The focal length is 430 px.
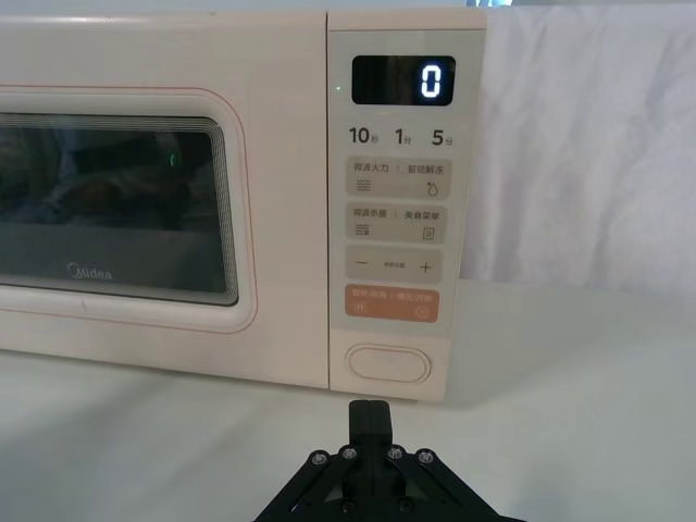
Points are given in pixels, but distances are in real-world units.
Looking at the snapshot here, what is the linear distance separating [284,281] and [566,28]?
17.01 inches

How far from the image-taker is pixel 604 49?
46.6 cm

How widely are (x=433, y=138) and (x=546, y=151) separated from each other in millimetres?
350

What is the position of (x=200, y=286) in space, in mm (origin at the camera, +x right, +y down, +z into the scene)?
(-102, 16, 298)

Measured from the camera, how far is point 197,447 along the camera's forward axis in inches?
10.71

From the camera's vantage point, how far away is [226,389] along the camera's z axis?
32.3 cm

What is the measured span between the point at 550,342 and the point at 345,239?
0.246 m

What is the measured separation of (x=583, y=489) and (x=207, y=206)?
0.938 ft

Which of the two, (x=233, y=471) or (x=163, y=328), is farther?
(x=163, y=328)

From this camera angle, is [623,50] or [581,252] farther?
[581,252]

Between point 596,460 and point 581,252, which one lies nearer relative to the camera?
point 596,460

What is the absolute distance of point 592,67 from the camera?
0.474 m

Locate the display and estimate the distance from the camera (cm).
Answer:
[405, 82], 22.0 cm

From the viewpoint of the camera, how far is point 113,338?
32.2cm

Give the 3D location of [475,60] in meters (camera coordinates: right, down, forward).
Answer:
(0.064, -0.101, 0.211)

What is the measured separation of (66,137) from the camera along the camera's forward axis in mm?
268

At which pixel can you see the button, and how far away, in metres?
(389, 363), 0.289 metres

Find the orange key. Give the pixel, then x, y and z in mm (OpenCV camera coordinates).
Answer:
(394, 302), at (30, 25, 271)

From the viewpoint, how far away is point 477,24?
0.207 metres

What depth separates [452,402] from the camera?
0.315 m
